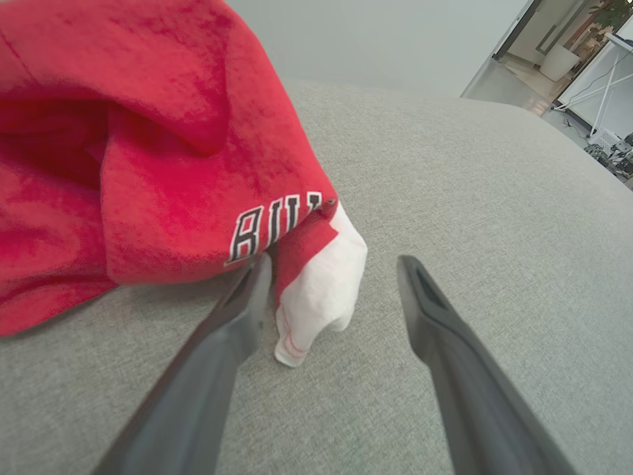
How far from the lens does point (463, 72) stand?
917 millimetres

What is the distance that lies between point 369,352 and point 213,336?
0.112 m

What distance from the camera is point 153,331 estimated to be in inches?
5.56

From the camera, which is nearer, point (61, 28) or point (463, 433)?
point (463, 433)

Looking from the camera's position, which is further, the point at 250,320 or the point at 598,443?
the point at 598,443

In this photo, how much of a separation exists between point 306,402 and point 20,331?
12.2 centimetres

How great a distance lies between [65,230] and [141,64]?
0.226 feet

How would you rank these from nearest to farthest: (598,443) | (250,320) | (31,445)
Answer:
(250,320) → (31,445) → (598,443)

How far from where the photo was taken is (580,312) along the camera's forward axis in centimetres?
26.5

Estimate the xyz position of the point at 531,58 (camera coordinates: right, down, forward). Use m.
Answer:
(2.314, -1.931, 3.376)

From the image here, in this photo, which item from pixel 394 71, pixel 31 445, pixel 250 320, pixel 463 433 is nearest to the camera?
pixel 463 433

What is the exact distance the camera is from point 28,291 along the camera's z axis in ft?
0.402

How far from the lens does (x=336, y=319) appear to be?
135 millimetres

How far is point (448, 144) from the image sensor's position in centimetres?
36.9

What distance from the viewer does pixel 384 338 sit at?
0.578 ft

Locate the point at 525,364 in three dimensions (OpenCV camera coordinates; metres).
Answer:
(0.134, 0.082, 0.203)

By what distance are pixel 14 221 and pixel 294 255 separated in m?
0.106

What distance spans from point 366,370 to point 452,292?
0.307 ft

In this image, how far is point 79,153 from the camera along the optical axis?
133mm

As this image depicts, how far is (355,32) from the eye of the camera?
65.1 cm

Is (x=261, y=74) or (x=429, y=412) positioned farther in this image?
(x=429, y=412)

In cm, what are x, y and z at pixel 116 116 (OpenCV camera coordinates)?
(-7.4, -4.5, 11.8)

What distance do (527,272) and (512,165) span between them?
0.196m
